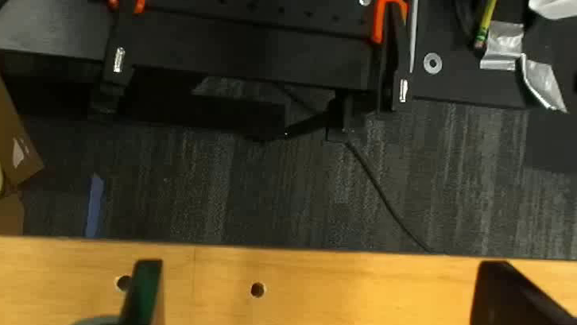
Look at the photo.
Could you estimate how far the spot at (478, 303) is from the camera?
=> ~0.5 feet
Which sits in front relative to the camera, the spot at (15, 274) or the spot at (233, 100)?
=> the spot at (15, 274)
Has the spot at (373, 193) got more than 2.8 feet of space between it and the camera?
=> yep
From where this photo was taken, how far away is the spot at (490, 19)?
=> ~2.0 feet
Which is closer to the camera if you compare the spot at (483, 119) and the spot at (101, 208)?
=> the spot at (101, 208)
how far apart the spot at (101, 208) and the spot at (233, 100)
=> ~1.3 feet
